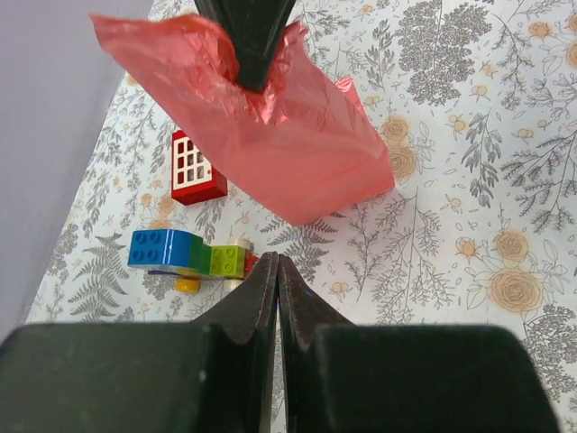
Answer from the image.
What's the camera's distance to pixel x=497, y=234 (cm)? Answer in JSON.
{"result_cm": 34}
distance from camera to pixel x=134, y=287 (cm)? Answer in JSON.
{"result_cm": 46}
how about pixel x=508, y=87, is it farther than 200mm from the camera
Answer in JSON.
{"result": true}
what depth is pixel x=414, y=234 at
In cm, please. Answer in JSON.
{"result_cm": 37}
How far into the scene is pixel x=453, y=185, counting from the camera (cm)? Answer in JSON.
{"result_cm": 37}
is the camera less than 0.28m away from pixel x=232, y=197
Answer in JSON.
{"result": false}
